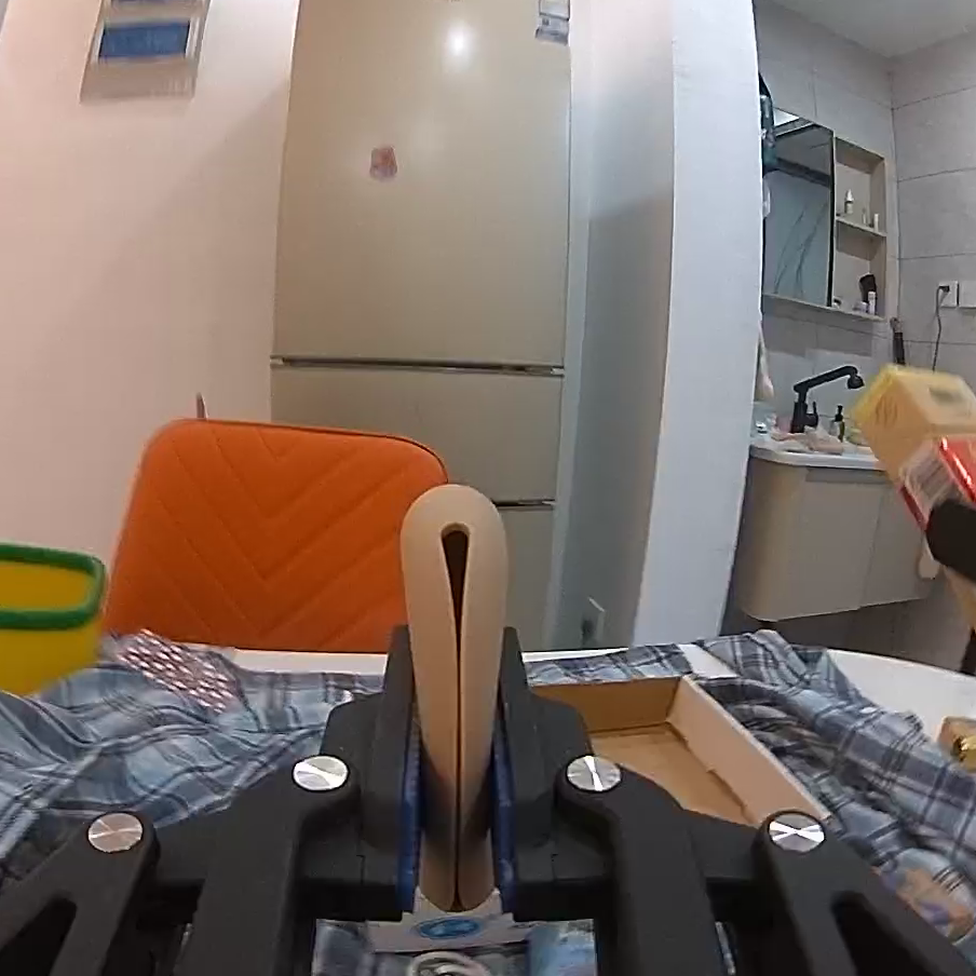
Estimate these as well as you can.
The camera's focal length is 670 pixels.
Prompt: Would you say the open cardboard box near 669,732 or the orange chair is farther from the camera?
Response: That would be the orange chair.

